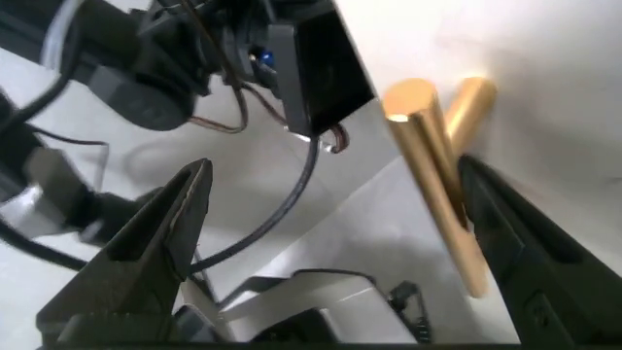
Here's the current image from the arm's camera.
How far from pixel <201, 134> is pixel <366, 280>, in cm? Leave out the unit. 41.8
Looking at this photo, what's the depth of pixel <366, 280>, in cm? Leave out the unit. 52.6
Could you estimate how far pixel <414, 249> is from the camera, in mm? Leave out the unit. 747
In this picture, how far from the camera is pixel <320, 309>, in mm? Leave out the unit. 540
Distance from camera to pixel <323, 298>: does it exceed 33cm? yep
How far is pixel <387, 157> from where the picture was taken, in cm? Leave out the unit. 87.9
